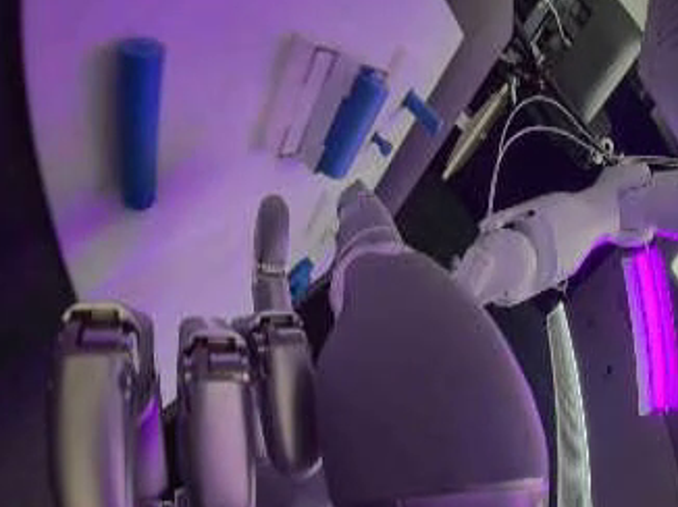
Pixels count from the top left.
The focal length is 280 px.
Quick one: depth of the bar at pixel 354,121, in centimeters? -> About 15.4 cm.
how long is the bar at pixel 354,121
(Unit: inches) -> About 2.4 in.
